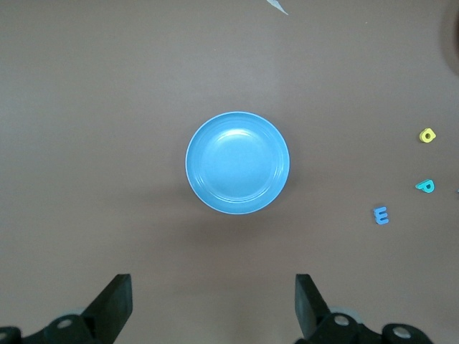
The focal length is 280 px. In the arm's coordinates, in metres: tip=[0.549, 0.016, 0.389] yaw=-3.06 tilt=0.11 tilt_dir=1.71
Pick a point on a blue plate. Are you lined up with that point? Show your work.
Blue plate: at (238, 160)
Going straight down, the gripper lands at: (225, 166)
Offset right in the image ≈ 0.027 m
Offset up in the image ≈ 0.011 m
Image right, in the arm's axes = (cos(yaw), sin(yaw)) = (cos(-3.06), sin(-3.06)) = (-0.997, -0.082)
Image up, in the arm's axes = (-sin(yaw), cos(yaw)) = (0.082, -0.997)
Move = offset right * image right + offset up * image up = 0.027 * (-0.997, -0.082) + 0.011 * (0.082, -0.997) = (-0.026, -0.013) m
New position = tip + move = (0.549, 0.016) + (-0.026, -0.013) = (0.523, 0.003) m
Distance to move = sqrt((-0.026)^2 + (-0.013)^2) = 0.029 m
Lined up (within 0.02 m)? 0.029 >= 0.02, so no
